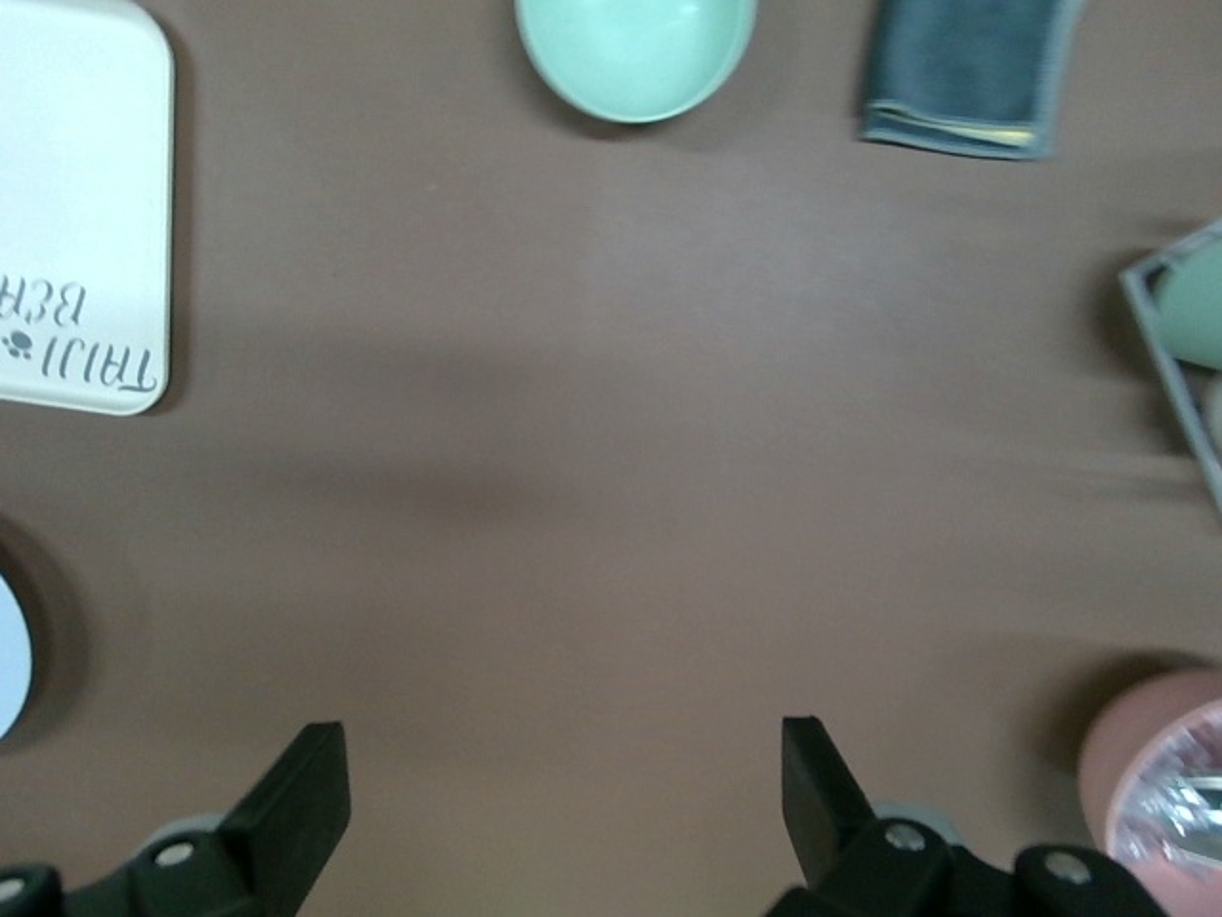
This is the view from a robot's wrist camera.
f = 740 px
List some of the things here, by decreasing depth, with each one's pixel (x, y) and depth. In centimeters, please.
clear plastic wrapper: [1171, 812], 52.6 cm
white tray: [1182, 386], 51.4 cm
pink cup: [1119, 746], 51.4 cm
white tray: [86, 90], 47.8 cm
blue folded cloth: [963, 77], 46.9 cm
mint green bowl: [611, 60], 46.8 cm

